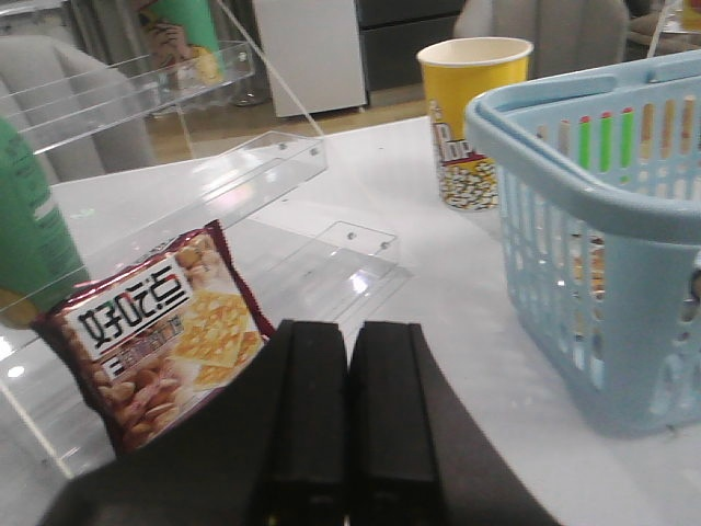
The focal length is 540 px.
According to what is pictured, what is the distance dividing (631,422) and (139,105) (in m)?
0.443

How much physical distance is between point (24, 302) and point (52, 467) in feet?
0.423

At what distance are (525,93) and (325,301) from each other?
0.259 m

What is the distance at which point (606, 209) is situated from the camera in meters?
0.256

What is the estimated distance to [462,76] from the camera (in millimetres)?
548

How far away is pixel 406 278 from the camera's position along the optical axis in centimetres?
54.1

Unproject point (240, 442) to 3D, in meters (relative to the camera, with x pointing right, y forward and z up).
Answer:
(-0.015, 0.073, -0.027)

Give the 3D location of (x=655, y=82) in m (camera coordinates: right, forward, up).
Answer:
(0.250, 0.445, 0.128)

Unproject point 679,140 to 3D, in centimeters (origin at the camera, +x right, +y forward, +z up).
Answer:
(28.2, 46.6, 8.4)

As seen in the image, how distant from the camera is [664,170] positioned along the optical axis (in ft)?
1.558

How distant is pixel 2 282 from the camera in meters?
0.346

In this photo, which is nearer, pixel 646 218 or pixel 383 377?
pixel 383 377

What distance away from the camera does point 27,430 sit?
0.426m

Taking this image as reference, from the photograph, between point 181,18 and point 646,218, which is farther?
point 181,18

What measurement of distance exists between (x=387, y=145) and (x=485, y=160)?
0.921ft

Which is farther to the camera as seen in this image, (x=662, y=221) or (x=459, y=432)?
(x=662, y=221)

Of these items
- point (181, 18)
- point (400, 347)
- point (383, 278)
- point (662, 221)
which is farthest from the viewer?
point (383, 278)

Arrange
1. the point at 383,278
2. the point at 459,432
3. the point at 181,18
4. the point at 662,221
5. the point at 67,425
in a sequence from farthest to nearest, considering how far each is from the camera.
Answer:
1. the point at 383,278
2. the point at 181,18
3. the point at 67,425
4. the point at 662,221
5. the point at 459,432

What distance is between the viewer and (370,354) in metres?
0.101

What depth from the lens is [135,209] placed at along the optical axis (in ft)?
2.563

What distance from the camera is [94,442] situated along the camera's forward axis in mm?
405

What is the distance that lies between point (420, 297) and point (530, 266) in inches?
5.31

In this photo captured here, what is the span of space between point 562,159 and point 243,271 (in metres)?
0.383
